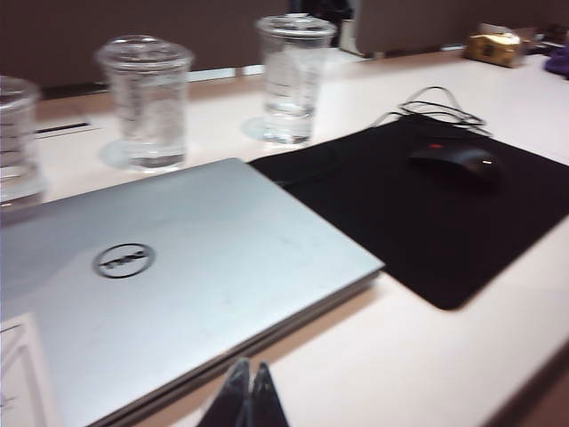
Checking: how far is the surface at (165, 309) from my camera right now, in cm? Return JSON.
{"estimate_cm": 26.4}
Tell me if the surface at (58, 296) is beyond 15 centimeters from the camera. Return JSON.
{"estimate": true}
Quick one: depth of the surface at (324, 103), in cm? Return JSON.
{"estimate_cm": 70.0}
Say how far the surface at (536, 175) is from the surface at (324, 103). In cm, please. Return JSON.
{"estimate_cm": 34.6}
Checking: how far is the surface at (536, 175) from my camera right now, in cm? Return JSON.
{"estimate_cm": 50.6}
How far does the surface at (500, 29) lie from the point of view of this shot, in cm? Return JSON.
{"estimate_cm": 107.5}
